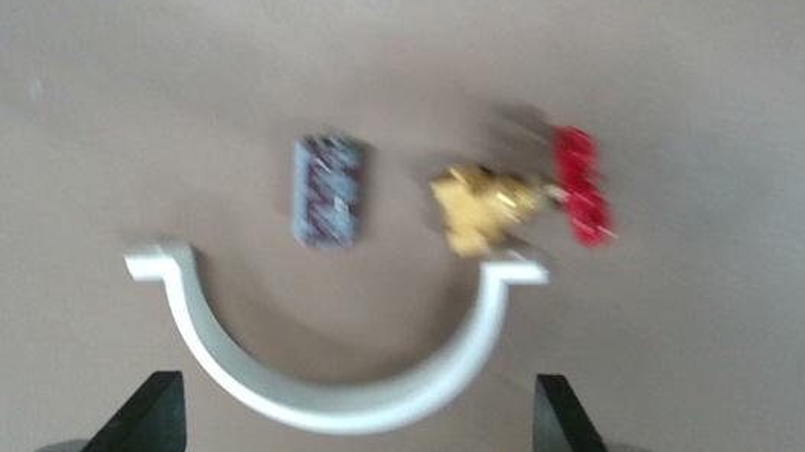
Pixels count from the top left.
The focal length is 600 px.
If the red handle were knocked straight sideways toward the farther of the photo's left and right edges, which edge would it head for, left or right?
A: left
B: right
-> A
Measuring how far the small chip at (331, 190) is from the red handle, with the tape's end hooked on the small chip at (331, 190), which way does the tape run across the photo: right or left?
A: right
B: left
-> A
